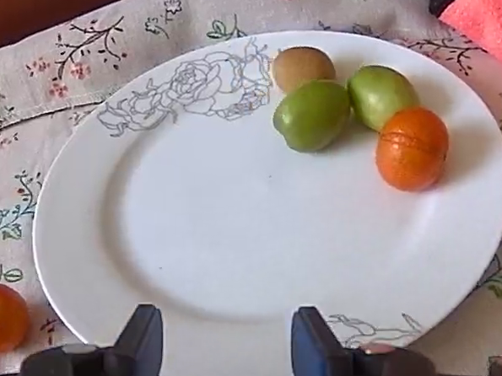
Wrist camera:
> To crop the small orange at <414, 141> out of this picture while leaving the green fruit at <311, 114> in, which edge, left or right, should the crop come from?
right
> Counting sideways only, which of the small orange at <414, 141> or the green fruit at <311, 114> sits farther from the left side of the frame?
the small orange
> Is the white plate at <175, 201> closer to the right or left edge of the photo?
left
